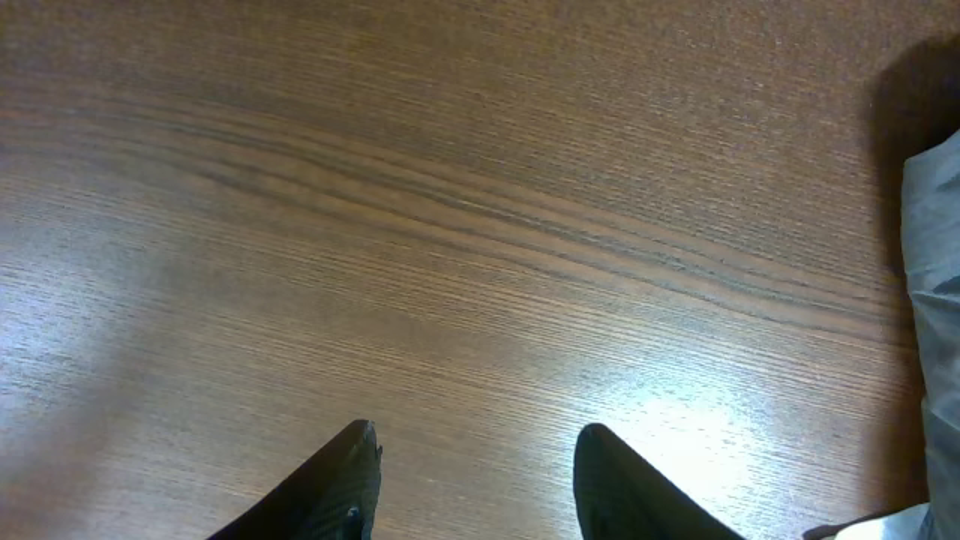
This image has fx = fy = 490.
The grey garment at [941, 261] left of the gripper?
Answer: Nope.
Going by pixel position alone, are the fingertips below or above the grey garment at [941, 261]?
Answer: In the picture, the fingertips are below the grey garment at [941, 261].
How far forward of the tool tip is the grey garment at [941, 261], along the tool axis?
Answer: Something like 0.12 meters.
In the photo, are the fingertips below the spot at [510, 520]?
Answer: Nope.
